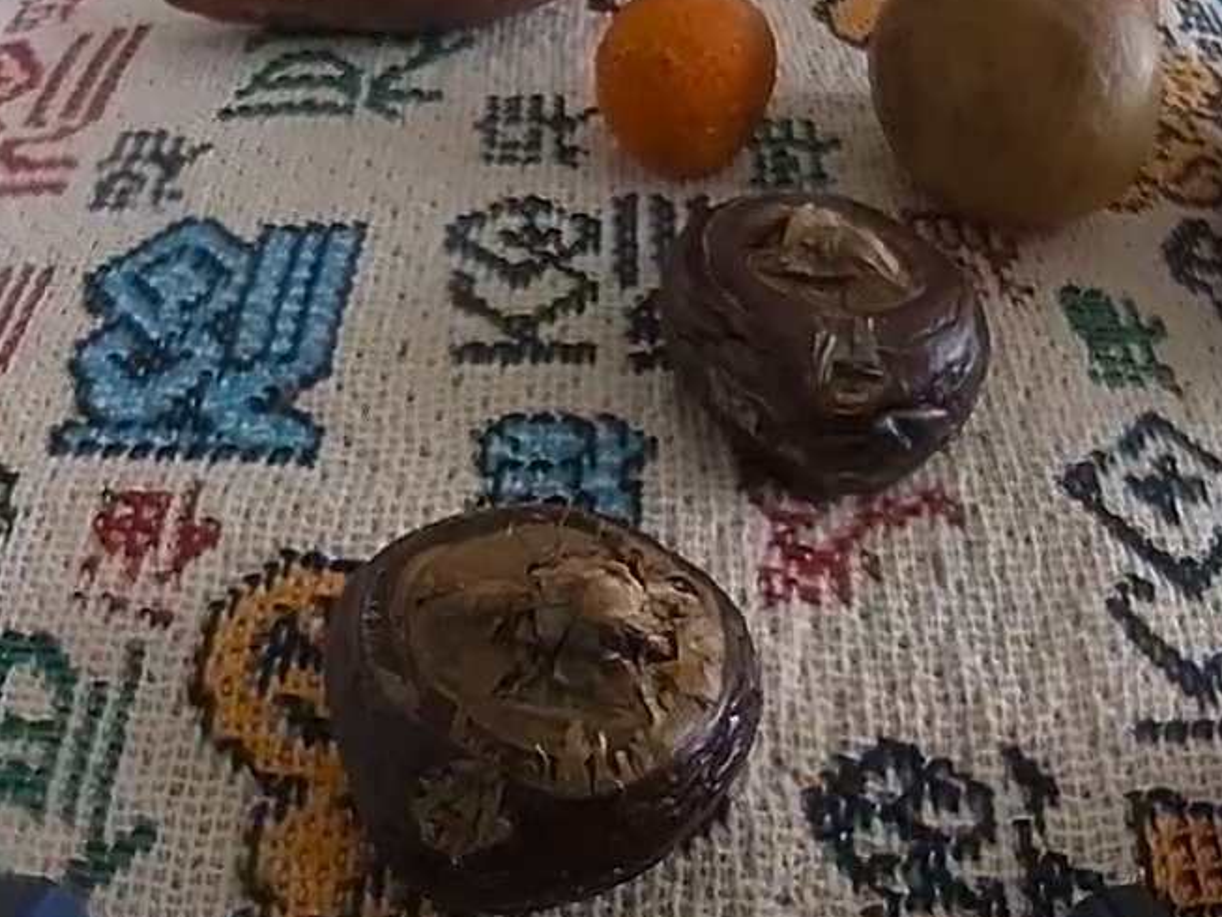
Answer down or up: on screen, which way is the green fruit near <1015, 58> from the dark brown wrinkled fruit near <538, 684>?
Up
Relative to the green fruit near <1015, 58>, tell me if the dark brown wrinkled fruit near <538, 684> is right or left in the image.
Left
Is the dark brown wrinkled fruit near <538, 684> under 2 cm across?
No
